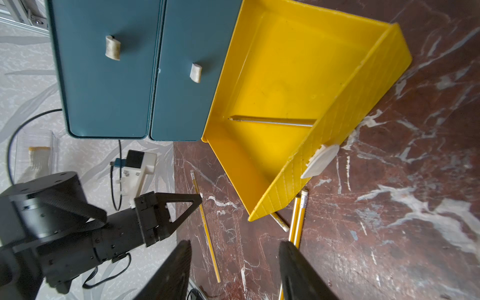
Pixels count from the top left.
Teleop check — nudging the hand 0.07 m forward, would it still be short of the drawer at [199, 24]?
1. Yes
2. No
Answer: 1
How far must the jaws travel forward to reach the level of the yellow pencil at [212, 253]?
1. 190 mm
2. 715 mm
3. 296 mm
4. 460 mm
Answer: 1
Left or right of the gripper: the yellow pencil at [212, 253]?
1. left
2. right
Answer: 1
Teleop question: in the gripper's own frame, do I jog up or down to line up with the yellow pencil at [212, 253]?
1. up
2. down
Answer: 2
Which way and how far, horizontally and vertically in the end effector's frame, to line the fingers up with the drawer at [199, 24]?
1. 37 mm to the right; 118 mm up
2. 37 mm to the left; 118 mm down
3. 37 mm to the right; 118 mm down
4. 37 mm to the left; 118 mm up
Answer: 4
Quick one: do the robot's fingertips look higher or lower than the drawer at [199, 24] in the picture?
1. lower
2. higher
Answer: 1
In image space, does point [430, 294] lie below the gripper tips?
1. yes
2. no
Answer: 1
